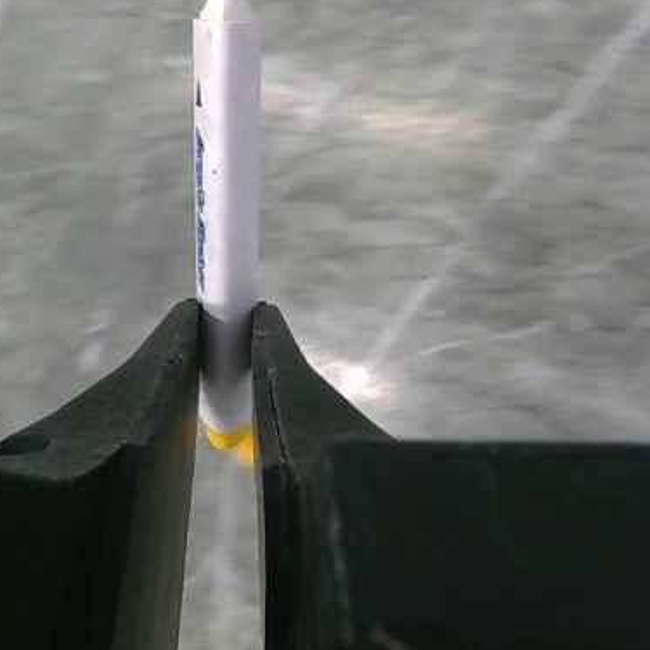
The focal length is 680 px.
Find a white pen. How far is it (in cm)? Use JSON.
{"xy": [229, 137], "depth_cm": 12.6}
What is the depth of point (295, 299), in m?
0.266
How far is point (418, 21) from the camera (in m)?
0.246
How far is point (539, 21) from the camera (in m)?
0.229
